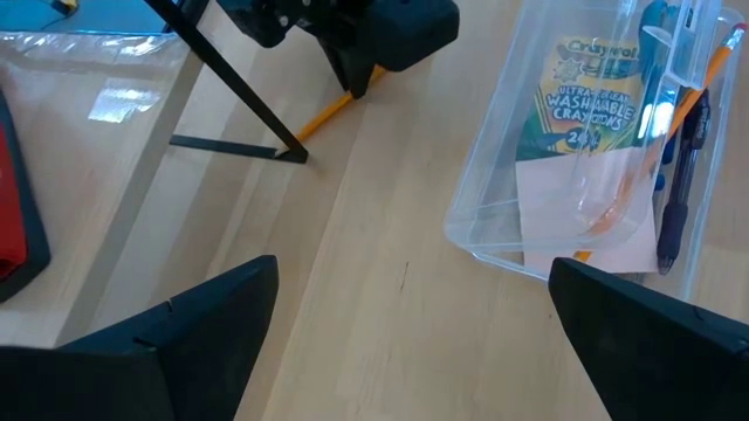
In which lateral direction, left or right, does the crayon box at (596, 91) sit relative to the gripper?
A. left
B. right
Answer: B
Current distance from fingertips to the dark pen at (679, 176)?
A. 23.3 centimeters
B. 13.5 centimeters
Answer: A
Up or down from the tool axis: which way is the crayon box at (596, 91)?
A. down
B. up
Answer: B
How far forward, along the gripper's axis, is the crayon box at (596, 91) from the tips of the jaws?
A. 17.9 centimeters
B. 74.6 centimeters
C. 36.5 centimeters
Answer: A
